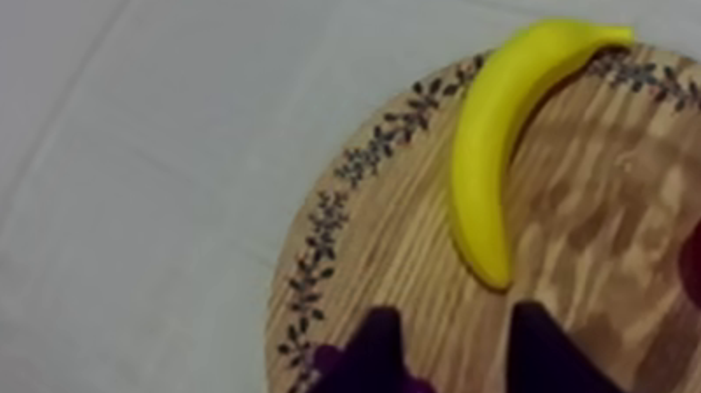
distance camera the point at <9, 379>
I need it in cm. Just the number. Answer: 48.0
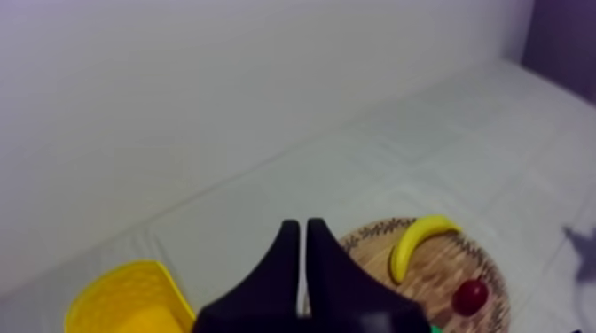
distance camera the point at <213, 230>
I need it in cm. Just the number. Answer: 65.8
